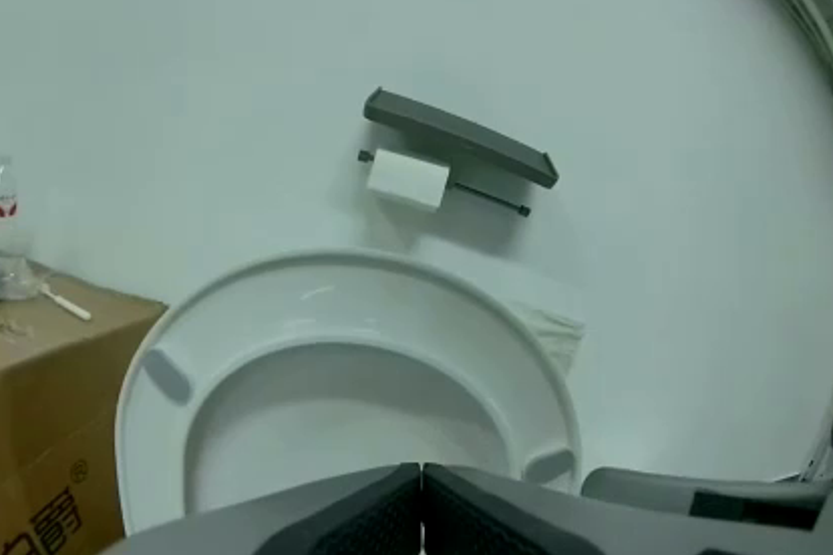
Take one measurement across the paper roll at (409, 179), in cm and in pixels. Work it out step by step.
Actual size ≈ 10.0 cm
Endpoints: (371, 169), (443, 189)
Size in the image = sqrt((443 - 371)^2 + (189 - 169)^2) = 75 px
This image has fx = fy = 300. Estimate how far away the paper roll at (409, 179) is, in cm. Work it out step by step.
Depth = focal length * actual size / size in the image = 300 * 10.0 / 75 = 40.0 cm
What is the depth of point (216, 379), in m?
0.19
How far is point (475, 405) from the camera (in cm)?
21.0
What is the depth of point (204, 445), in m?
0.19
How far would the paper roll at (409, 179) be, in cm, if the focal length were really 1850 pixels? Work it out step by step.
Depth = focal length * actual size / size in the image = 1850 * 10.0 / 75 = 246.7 cm
